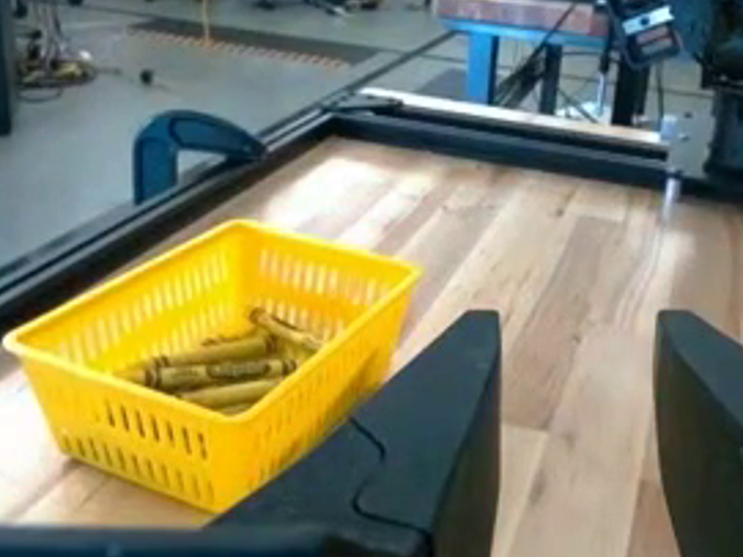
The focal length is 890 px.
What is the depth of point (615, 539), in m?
0.354
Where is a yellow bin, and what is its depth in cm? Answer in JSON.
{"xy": [198, 454], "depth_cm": 32.6}
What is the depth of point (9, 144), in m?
3.292
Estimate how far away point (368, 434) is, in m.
0.071
